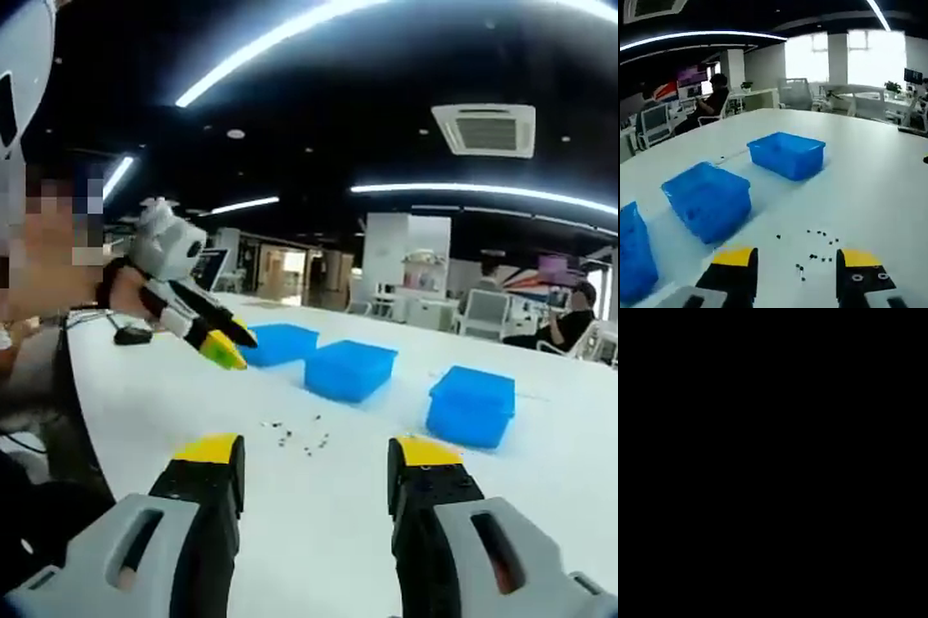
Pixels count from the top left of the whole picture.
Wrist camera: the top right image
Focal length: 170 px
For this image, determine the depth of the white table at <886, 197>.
271 millimeters
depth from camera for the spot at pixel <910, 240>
172 millimeters
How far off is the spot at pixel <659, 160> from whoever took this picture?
582 millimeters
